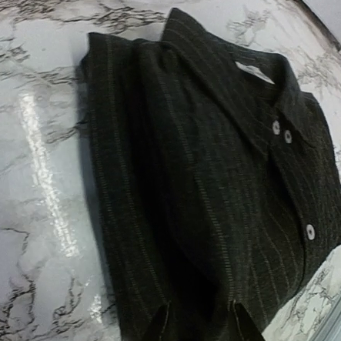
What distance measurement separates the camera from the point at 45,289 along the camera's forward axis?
0.403 feet

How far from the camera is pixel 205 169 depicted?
0.122 meters

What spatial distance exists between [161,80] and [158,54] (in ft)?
0.064

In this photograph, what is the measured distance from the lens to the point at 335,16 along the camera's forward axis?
0.353 metres

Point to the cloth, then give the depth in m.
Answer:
(210, 184), 0.121 m

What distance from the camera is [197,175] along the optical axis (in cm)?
11.9

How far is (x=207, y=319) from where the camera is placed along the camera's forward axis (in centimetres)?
12.8

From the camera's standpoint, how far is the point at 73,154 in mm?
144

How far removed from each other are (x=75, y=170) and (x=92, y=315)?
8.6cm

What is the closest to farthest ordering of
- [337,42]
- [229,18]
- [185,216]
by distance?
1. [185,216]
2. [229,18]
3. [337,42]

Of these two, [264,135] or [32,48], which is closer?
[32,48]

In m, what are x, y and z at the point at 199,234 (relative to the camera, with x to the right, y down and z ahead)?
(0.013, 0.030, 0.119)

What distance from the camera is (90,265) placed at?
0.139 m

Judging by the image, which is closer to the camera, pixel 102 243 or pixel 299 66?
pixel 102 243

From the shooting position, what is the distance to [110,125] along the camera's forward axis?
13.0cm

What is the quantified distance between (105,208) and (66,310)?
0.214 feet

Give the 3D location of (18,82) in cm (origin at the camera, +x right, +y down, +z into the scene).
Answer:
(-9.0, -5.2, 13.1)

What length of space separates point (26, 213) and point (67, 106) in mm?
66
